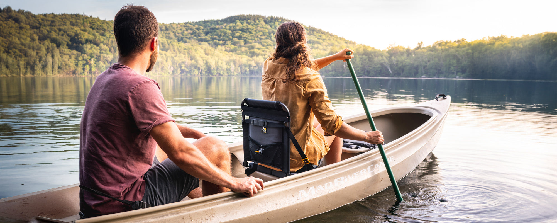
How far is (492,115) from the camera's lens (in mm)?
11758

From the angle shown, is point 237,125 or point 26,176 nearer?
point 26,176

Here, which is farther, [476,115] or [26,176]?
[476,115]

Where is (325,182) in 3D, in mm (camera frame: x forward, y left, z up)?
(3289, -454, -675)

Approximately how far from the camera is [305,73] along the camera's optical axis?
2828 mm

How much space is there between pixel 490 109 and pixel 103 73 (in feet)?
49.4

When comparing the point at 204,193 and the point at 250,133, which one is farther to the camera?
the point at 250,133

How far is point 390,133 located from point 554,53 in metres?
77.3

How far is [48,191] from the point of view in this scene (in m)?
2.53

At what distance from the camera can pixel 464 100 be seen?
18.5m

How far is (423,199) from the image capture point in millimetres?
4223

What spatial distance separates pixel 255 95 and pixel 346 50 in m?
18.6

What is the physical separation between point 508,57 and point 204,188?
3390 inches

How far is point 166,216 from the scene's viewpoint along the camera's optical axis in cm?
218

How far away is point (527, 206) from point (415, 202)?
4.12 ft

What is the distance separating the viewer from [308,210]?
3.20 metres

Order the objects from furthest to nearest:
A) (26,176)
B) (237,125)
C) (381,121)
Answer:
1. (237,125)
2. (381,121)
3. (26,176)

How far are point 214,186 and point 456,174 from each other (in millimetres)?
4133

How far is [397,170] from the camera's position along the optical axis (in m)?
4.31

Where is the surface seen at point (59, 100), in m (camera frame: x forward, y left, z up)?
(16.86, 10.75, 0.55)

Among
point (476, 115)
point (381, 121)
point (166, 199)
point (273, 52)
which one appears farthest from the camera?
point (476, 115)

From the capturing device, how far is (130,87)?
166 centimetres

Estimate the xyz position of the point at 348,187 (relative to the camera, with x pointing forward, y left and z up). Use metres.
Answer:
(3.55, -0.72, -0.78)
